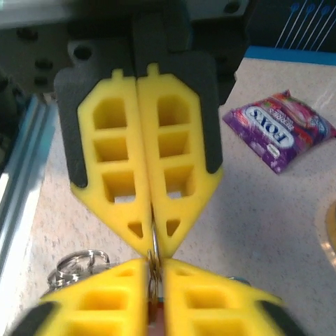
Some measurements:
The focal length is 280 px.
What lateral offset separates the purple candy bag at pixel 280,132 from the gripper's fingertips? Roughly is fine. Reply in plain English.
The horizontal offset in the image from the tool tip to the purple candy bag at pixel 280,132 is 21cm to the right.

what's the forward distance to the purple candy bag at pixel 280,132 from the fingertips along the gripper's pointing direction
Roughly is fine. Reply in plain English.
In the pointing direction, the distance still to close between the jaws and the purple candy bag at pixel 280,132 is 36cm.

